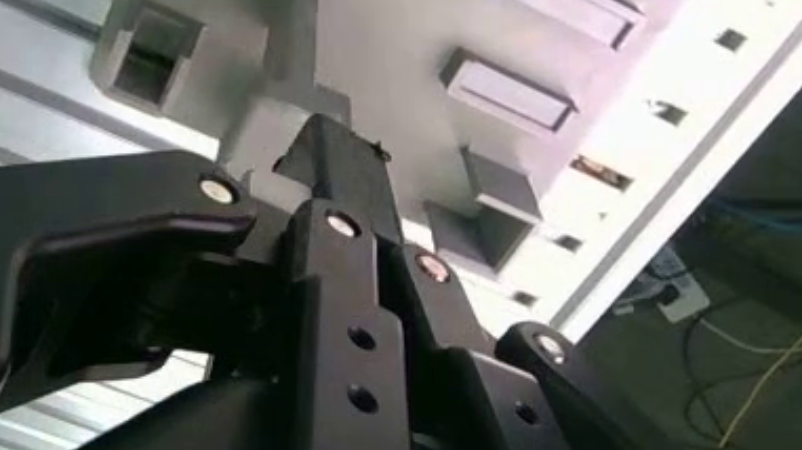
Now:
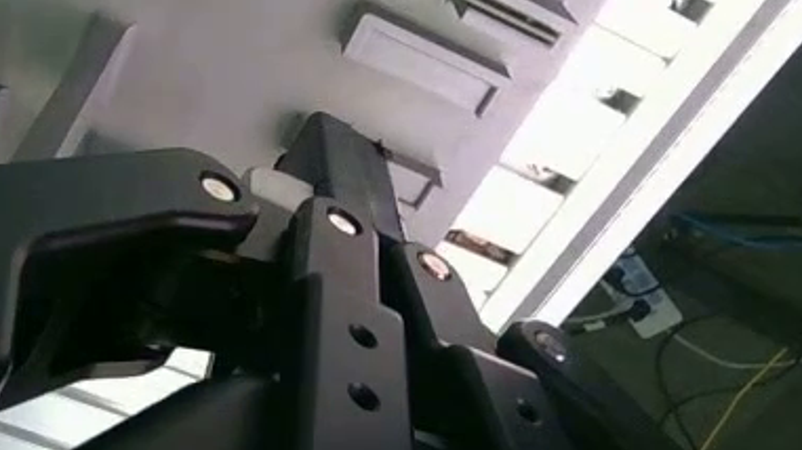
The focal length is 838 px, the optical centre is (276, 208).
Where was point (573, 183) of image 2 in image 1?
[685, 114]
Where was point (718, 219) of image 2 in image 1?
[749, 204]
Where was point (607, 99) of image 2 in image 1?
[718, 39]
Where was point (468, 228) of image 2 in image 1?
[591, 154]
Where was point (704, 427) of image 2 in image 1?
[729, 410]
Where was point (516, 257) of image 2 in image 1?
[631, 182]
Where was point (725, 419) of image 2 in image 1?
[750, 403]
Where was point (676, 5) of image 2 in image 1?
out of view
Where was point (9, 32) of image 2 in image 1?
out of view
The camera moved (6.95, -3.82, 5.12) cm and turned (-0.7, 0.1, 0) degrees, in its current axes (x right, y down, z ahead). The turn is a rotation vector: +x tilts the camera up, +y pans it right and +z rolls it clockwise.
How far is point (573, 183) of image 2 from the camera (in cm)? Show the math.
Same point in image 1: (685, 114)
Lens distortion: small
With the camera's turn undone = (685, 114) rotated by (0.7, -0.1, 0) degrees = (684, 104)
Shift in x = 684 - 573 = 111 px
Pixels from centre = 684 - 276 = 408 px
Depth = (focal length * move right - pixels from centre * move ahead) / shift = (838 * 6.95 - 408 * 5.12) / 111 = (5824.1 - 2088.96) / 111 = 3735.14 / 111 = 33.6 cm
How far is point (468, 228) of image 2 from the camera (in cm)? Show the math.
Same point in image 1: (591, 154)
Lens distortion: small
With the camera's turn undone = (591, 154) rotated by (0.7, -0.1, 0) degrees = (590, 144)
Shift in x = 590 - 468 = 122 px
Pixels from centre = 590 - 276 = 314 px
Depth = (focal length * move right - pixels from centre * move ahead) / shift = (838 * 6.95 - 314 * 5.12) / 122 = (5824.1 - 1607.68) / 122 = 4216.42 / 122 = 34.6 cm
